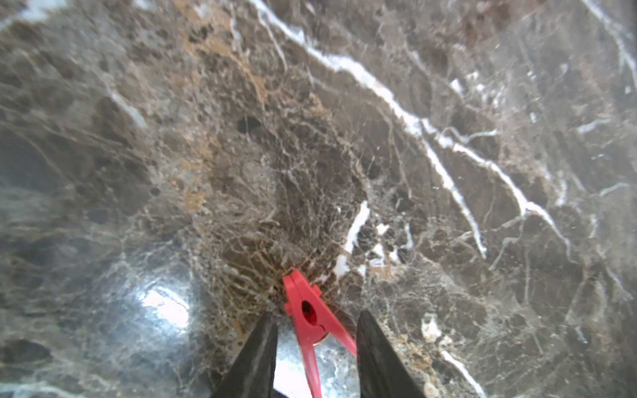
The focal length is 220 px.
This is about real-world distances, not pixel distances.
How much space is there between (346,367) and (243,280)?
0.069 metres

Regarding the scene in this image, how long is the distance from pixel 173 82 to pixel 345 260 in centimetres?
10.8

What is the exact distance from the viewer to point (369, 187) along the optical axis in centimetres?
11.8

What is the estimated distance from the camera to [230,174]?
0.099 m

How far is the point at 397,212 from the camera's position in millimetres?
123

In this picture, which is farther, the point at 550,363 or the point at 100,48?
the point at 550,363

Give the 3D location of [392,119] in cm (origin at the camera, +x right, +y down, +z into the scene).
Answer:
(4.2, -4.0, 12.2)

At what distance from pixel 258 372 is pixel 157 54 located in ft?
0.383

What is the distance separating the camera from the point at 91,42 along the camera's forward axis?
0.277ft

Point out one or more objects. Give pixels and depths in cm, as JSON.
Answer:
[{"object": "veined brown marble worktop", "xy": [345, 137], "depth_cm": 11.4}, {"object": "glossy red plastic V-shaped clothespin", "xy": [310, 316], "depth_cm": 10.2}]

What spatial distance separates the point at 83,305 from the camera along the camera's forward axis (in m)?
0.084

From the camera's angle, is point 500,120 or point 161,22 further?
point 500,120

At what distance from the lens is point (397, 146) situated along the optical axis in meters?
0.123

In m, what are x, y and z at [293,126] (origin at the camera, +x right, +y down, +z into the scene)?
(-0.010, -0.032, 0.106)

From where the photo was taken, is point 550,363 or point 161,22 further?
point 550,363

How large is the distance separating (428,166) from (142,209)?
0.142m

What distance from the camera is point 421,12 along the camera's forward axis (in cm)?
12.7

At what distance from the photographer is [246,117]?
100 millimetres
